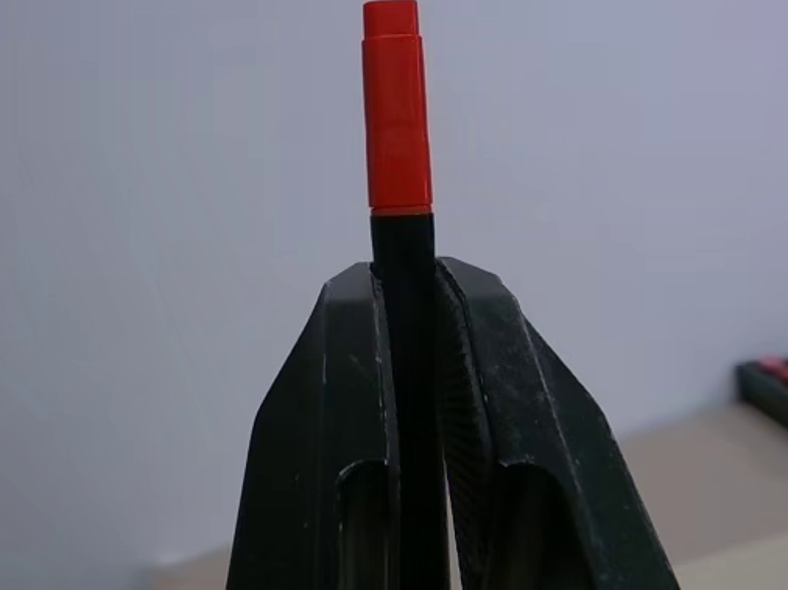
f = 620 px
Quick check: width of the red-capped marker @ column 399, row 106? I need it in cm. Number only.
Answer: 1.0
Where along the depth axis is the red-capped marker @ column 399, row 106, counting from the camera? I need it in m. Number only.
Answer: 0.099
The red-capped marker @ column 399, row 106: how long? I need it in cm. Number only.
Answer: 3.6
